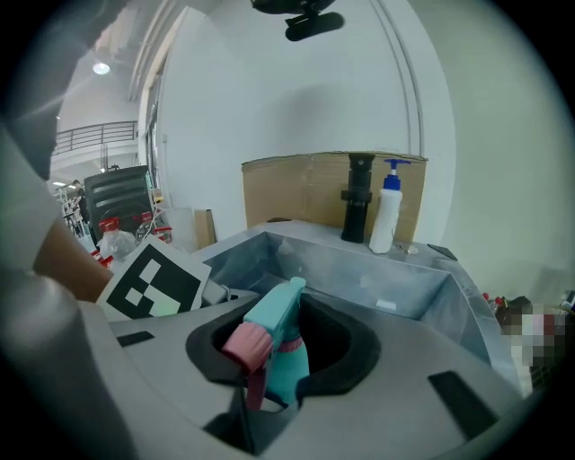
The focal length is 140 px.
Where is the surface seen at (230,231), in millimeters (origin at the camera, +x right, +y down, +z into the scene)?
(-303, 28, 729)

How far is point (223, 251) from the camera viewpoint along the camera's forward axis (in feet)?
0.82

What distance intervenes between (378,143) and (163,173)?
81.96 inches

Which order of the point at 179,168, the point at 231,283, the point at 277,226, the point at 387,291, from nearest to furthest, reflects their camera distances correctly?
1. the point at 387,291
2. the point at 231,283
3. the point at 277,226
4. the point at 179,168

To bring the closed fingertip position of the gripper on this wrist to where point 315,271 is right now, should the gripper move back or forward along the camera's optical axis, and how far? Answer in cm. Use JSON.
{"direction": "forward", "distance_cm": 18.7}

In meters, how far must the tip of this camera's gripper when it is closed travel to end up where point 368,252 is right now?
0.21

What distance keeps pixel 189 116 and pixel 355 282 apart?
4.327ft

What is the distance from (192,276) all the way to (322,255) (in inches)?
9.37

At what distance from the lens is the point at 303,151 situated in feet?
1.29

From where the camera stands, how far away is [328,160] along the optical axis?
0.34m

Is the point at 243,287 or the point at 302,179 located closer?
the point at 243,287

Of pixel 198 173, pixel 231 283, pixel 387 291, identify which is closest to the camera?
pixel 387 291

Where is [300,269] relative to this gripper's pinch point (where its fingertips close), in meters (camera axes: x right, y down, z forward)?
(0.045, 0.052, 0.210)

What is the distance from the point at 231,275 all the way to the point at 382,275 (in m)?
0.30

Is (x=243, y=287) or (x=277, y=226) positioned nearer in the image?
(x=243, y=287)

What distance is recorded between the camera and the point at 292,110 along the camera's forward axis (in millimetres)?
366

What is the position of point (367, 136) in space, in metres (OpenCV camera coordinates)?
(0.218, -0.240, 0.289)

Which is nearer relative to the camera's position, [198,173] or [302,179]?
[302,179]

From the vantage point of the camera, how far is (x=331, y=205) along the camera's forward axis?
37.2cm

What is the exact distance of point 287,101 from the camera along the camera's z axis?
1.188 ft

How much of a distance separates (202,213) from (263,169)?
0.58m

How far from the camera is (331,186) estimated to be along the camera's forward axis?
1.178 ft

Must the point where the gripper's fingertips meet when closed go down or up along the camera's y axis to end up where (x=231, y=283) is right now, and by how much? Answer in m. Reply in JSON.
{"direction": "down", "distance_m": 0.073}

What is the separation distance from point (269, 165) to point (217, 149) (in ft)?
1.24

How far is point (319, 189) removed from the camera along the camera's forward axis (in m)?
0.38

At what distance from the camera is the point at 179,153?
90.0 cm

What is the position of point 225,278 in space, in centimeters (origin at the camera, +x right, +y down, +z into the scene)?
(-12.4, 10.7, 25.8)
